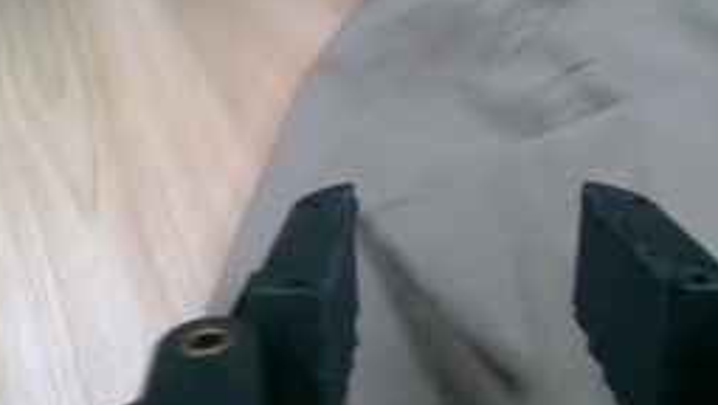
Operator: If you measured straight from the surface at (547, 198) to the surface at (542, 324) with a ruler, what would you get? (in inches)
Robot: 1.8 inches
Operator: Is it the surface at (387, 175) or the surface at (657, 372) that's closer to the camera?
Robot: the surface at (657, 372)
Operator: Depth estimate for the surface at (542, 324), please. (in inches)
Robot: 6.8 inches
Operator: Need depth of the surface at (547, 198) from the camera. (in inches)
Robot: 7.9 inches
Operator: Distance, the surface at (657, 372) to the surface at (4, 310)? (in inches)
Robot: 7.0 inches
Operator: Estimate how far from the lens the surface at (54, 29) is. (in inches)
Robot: 9.8 inches
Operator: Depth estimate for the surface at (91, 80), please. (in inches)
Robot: 9.2 inches
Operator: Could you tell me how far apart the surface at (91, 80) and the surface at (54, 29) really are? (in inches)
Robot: 1.3 inches
